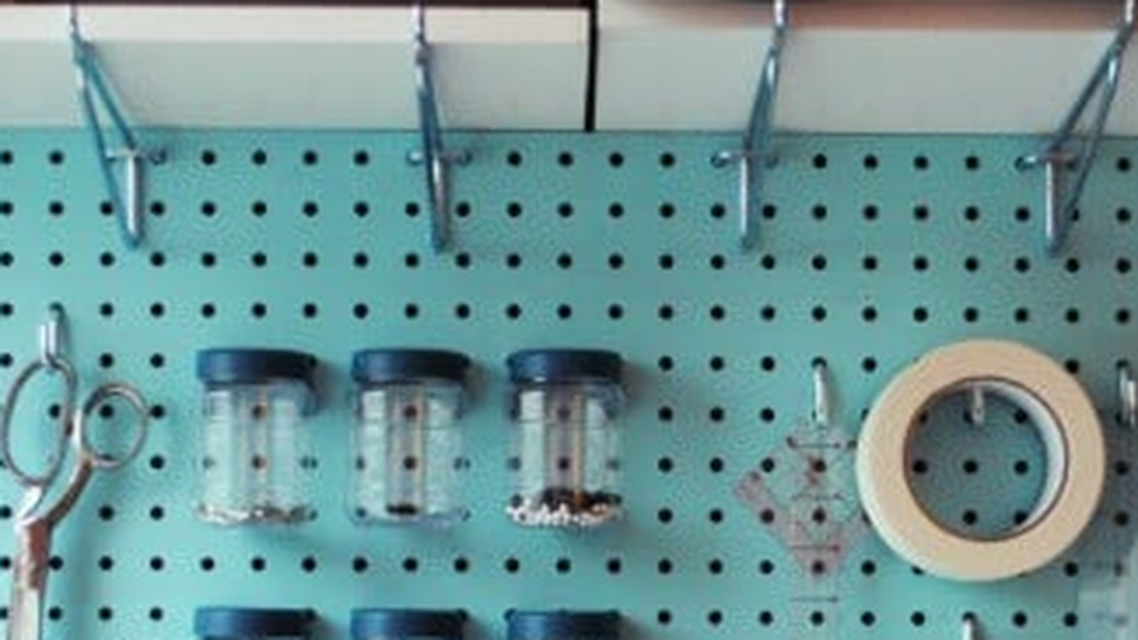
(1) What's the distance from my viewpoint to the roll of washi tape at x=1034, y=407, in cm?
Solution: About 111.8 centimeters from the camera.
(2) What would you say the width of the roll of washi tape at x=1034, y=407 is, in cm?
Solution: The roll of washi tape at x=1034, y=407: about 12.2 centimeters.
